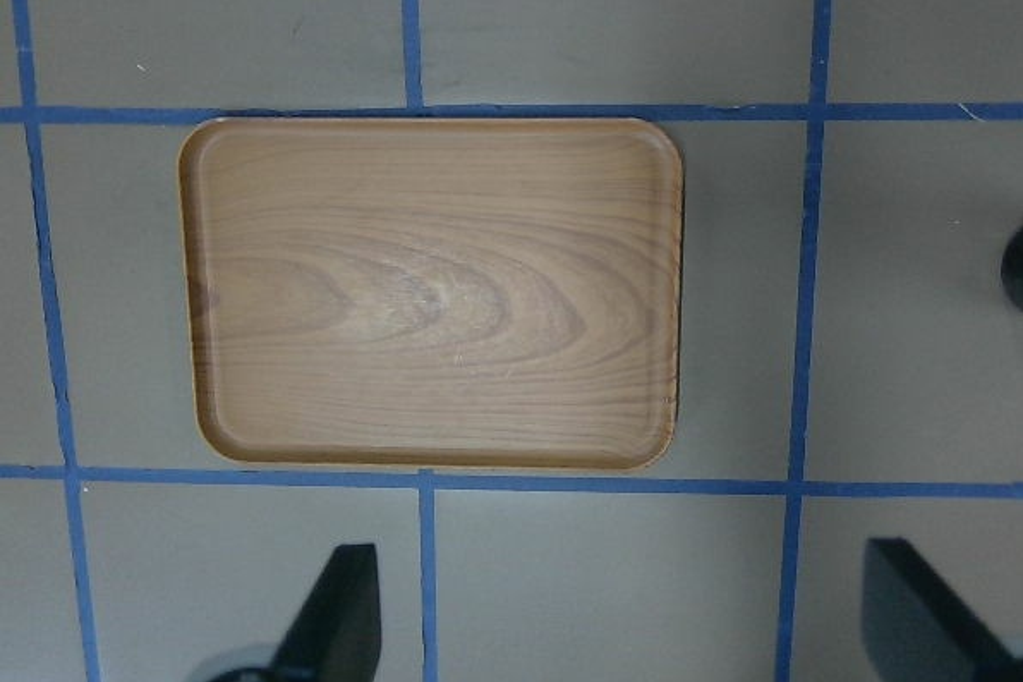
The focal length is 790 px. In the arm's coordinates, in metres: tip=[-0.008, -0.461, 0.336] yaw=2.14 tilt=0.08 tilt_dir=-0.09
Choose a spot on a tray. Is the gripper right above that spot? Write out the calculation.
Tray: pixel (421, 291)
Where the gripper would land: (600, 275)
Gap right in the picture ≈ -0.114 m
Gap up in the picture ≈ -0.010 m
Picture right, in the arm's axes = (cos(yaw), sin(yaw)) = (cos(2.14), sin(2.14)) = (-0.539, 0.842)
Picture up, in the arm's axes = (-sin(yaw), cos(yaw)) = (-0.842, -0.539)
Move = gap right * picture right + gap up * picture up = -0.114 * (-0.539, 0.842) + (-0.010) * (-0.842, -0.539) = (0.070, -0.091) m
Target = tip + move = (-0.008, -0.461) + (0.070, -0.091) = (0.062, -0.552) m
Distance to move = sqrt(0.070^2 + (-0.091)^2) = 0.115 m
Lined up (within 0.02 m)? 0.115 >= 0.02, so no
